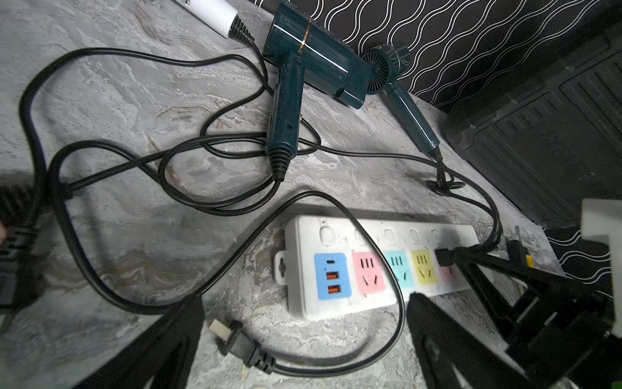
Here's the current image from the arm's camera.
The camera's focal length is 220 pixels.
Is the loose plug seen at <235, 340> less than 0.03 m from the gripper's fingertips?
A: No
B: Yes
A
